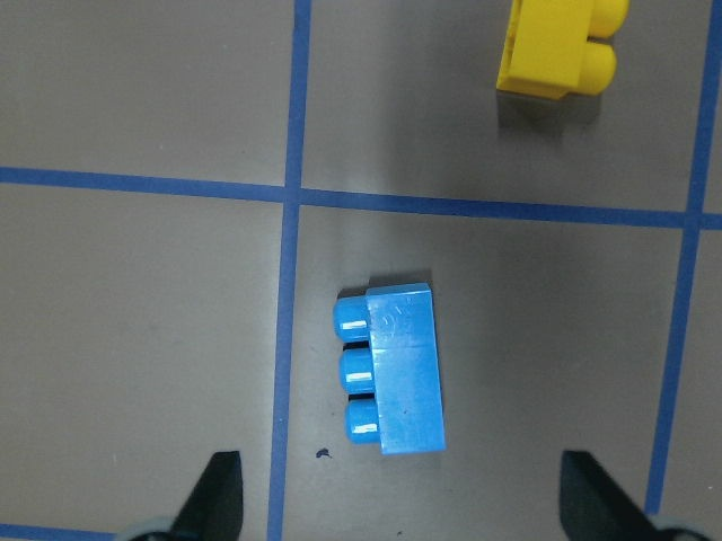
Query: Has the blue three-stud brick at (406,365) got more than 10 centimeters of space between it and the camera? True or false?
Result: True.
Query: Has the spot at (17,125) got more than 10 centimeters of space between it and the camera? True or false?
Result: True.
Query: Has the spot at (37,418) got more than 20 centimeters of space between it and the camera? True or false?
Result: True.
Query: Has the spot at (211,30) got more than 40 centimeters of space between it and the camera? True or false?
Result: False.
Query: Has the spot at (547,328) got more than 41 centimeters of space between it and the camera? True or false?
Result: False.
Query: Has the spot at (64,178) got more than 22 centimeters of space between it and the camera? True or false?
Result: True.
